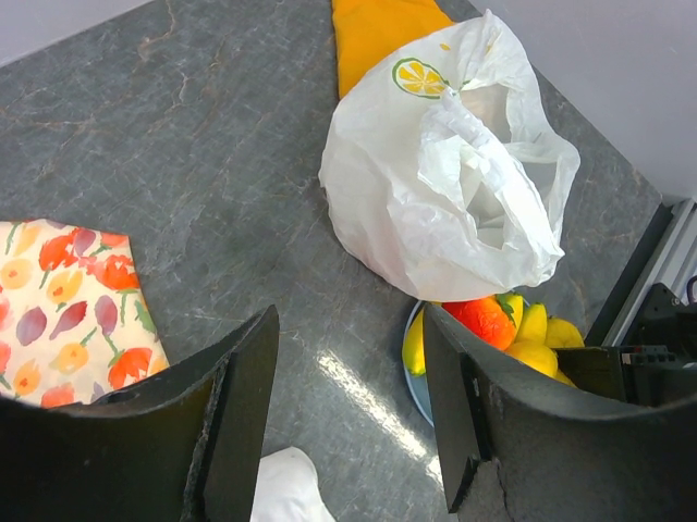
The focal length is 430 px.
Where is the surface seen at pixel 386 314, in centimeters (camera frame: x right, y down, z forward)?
(3.6, 6.1, 49.4)

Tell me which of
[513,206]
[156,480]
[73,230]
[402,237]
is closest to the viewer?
[156,480]

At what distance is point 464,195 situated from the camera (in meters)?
0.31

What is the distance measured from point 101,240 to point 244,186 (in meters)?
0.16

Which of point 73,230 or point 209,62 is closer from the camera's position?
point 73,230

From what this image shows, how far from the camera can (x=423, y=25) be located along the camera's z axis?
634mm

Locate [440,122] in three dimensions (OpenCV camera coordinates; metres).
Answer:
(0.056, -0.092, 0.281)

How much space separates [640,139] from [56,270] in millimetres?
841

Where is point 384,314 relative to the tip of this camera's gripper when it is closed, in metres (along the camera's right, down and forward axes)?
(0.036, 0.042, 0.344)

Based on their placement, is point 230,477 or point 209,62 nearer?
point 230,477

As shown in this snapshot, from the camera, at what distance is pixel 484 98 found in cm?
53.9

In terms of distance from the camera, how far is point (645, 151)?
2.340 ft

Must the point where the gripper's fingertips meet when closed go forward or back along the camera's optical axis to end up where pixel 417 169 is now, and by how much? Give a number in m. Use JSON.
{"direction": "forward", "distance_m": 0.150}

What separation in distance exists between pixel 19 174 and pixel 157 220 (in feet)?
0.44

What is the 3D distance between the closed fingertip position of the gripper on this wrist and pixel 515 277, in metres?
0.18

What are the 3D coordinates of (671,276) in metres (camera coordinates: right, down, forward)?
(0.497, 0.023, 0.662)

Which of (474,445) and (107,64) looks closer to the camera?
(474,445)

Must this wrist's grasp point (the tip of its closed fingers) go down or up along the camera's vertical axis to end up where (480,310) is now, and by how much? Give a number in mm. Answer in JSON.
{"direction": "down", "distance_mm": 27}

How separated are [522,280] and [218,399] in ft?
0.81

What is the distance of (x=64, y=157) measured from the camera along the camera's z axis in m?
0.44

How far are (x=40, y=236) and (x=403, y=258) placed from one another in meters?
0.33

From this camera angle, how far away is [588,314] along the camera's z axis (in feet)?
1.93

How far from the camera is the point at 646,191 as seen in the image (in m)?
0.71

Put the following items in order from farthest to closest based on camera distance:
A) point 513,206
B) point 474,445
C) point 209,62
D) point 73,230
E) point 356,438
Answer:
1. point 209,62
2. point 356,438
3. point 73,230
4. point 513,206
5. point 474,445

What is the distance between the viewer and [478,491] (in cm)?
8.6

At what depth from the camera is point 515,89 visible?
1.707 feet

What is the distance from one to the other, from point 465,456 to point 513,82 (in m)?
0.52
